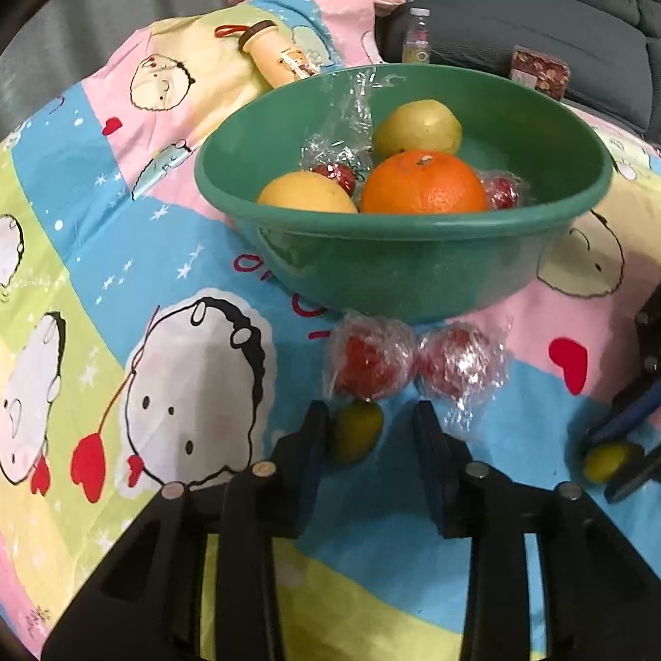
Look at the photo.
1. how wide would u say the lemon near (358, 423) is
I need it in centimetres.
1.7 centimetres
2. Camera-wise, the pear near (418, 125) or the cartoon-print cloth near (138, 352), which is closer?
The cartoon-print cloth
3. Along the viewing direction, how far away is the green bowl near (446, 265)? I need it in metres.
0.090 metres
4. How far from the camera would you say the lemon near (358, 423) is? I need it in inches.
4.3 inches
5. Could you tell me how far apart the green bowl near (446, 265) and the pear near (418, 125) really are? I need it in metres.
0.138 metres
